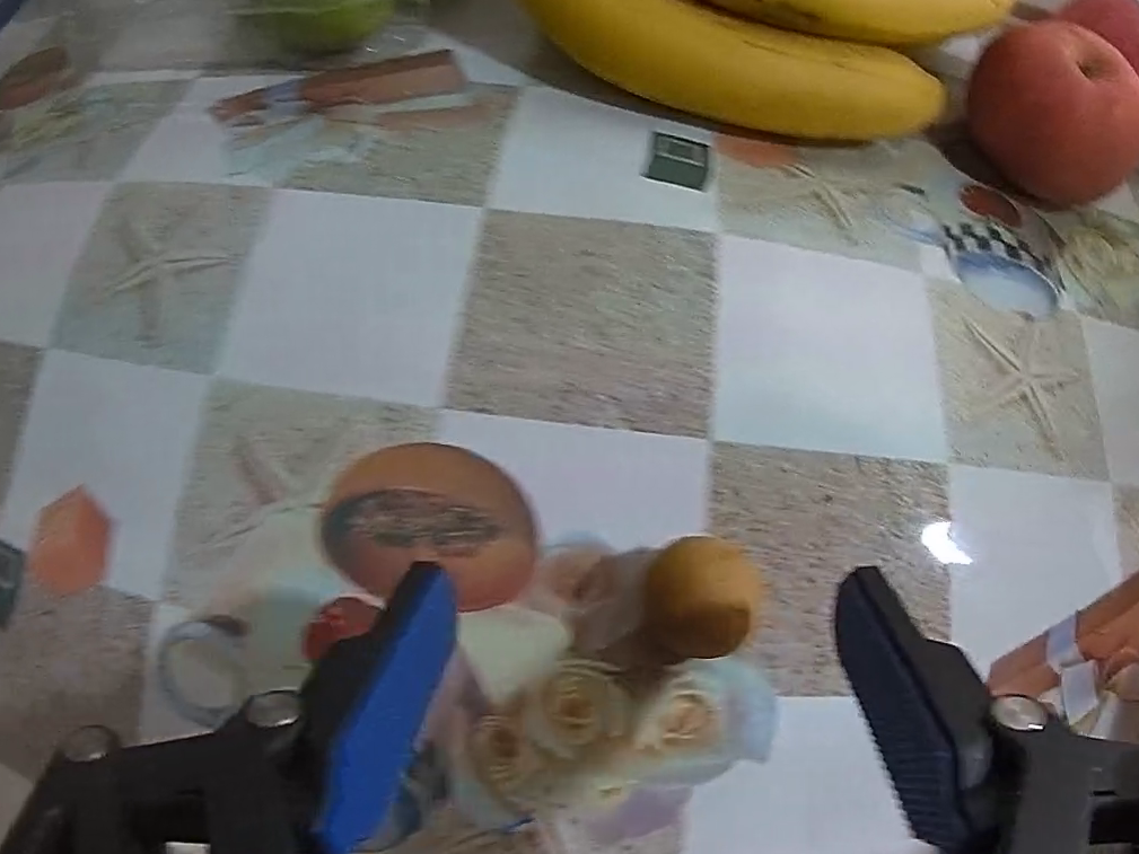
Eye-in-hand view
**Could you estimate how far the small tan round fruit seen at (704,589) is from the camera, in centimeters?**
Around 13.6cm

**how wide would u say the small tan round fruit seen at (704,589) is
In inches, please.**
Around 1.0in

